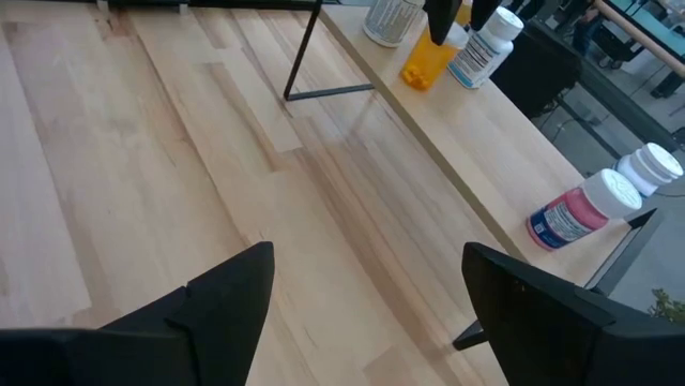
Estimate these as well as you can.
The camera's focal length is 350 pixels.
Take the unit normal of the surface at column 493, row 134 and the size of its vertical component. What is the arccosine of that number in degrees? 1
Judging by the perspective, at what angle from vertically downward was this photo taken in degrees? 42
